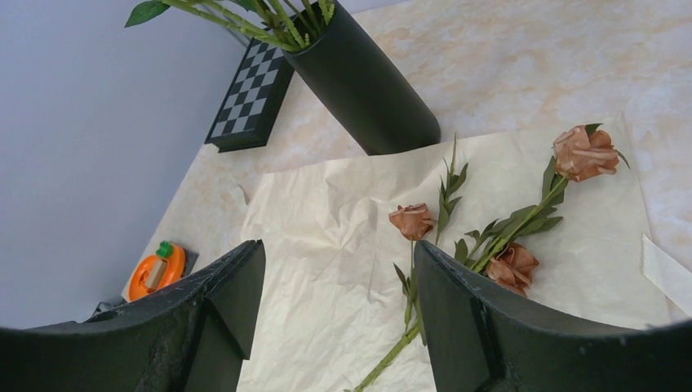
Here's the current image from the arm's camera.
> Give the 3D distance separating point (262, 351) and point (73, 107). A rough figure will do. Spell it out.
Sixty-two centimetres.
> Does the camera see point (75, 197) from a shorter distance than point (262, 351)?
No.
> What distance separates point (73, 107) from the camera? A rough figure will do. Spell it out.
Sixty-nine centimetres.
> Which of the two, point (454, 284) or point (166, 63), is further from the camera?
Point (166, 63).
